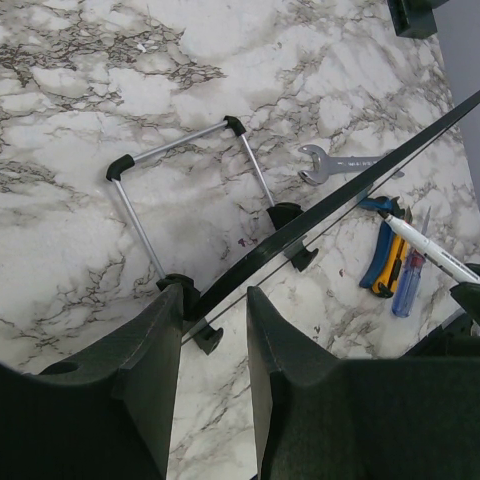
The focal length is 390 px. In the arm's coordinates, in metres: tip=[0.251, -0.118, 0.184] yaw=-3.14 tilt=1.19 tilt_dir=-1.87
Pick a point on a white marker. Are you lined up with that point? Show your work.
White marker: pixel (436, 255)
Going straight down, the gripper lands at: (81, 309)
Error right in the image ≈ 0.141 m
Error up in the image ≈ 0.028 m
Image right, in the arm's axes = (cos(yaw), sin(yaw)) = (cos(-3.14), sin(-3.14)) = (-1.000, -0.002)
Image up, in the arm's axes = (-sin(yaw), cos(yaw)) = (0.002, -1.000)
Move = error right × image right + error up × image up = 0.141 × (-1.000, -0.002) + 0.028 × (0.002, -1.000) = (-0.141, -0.028) m
New position = tip + move = (0.251, -0.118) + (-0.141, -0.028) = (0.110, -0.146) m
Distance to move = √((-0.141)² + (-0.028)²) = 0.144 m
Lined up (within 0.02 m)? 0.144 ≥ 0.02, so no
